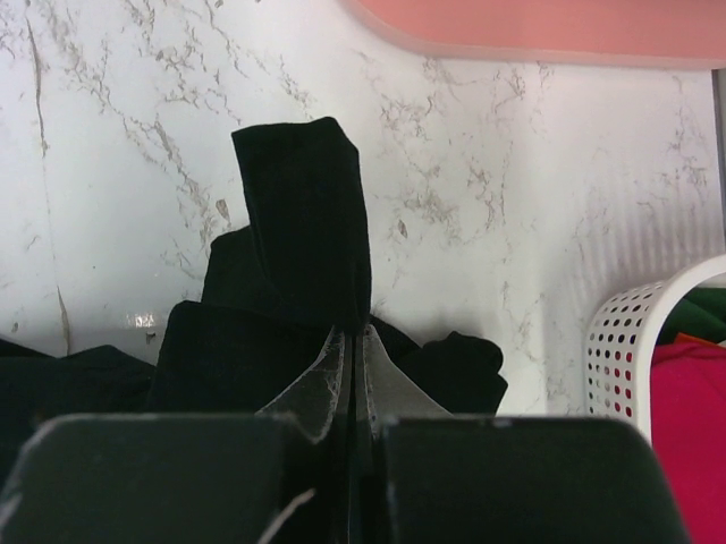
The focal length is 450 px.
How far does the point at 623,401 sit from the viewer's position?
0.284m

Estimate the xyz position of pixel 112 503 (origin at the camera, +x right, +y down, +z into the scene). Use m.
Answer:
(-0.017, 0.016, 0.030)

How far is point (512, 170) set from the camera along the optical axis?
1.113ft

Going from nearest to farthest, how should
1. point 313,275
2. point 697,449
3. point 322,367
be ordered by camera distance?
point 322,367 → point 313,275 → point 697,449

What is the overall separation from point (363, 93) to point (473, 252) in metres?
0.142

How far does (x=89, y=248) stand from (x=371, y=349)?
0.848 feet

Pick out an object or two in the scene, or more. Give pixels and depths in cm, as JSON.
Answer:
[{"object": "crimson t-shirt", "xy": [686, 442], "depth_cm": 28.7}]

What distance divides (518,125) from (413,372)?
0.673 ft

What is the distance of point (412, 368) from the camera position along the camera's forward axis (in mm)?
293

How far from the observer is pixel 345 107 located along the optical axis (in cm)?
32.0

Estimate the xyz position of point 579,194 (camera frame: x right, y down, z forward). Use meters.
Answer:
(0.172, -0.062, 0.348)

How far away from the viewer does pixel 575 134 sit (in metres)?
0.347

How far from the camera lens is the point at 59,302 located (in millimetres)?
292

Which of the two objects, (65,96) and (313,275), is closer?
(313,275)

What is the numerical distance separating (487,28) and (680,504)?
34.4 cm

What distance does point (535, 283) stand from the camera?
34.3 centimetres

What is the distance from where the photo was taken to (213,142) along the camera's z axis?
30.6 centimetres

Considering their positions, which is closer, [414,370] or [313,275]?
[313,275]
